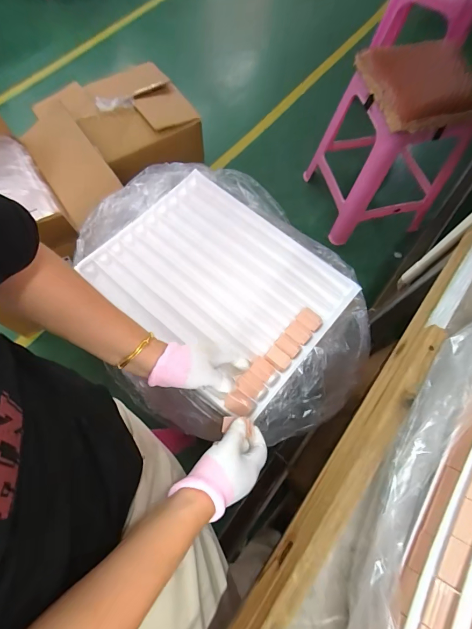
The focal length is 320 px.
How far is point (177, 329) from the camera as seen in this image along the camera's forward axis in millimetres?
525

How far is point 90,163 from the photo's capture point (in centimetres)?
85.6

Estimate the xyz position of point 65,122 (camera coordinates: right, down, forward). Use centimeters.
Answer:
(-47.8, -53.7, 89.4)

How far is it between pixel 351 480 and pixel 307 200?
1144 millimetres

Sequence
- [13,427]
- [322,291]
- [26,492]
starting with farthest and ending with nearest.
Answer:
[322,291] → [26,492] → [13,427]

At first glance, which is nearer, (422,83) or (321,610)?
(321,610)

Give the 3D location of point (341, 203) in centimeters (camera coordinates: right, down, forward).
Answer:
(35.6, -37.6, 107.9)

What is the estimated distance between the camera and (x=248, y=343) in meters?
0.512

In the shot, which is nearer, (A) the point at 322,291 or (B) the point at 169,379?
(B) the point at 169,379

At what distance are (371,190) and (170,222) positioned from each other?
70.2cm

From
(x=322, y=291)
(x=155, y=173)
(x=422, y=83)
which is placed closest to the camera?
(x=322, y=291)

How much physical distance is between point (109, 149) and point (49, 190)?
8.40 inches

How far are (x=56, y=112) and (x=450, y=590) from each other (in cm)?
123.8

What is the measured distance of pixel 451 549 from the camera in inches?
9.28

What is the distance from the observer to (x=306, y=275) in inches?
22.40

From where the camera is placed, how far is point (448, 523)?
249mm

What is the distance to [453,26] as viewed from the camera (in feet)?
3.582

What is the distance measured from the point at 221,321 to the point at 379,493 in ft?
1.033

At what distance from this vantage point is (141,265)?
1.827 ft

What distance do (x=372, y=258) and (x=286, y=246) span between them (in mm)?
770

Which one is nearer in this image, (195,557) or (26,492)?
(26,492)

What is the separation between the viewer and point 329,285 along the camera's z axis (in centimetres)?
55.8

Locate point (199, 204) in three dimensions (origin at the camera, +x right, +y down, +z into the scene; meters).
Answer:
(-0.069, -0.211, 0.610)
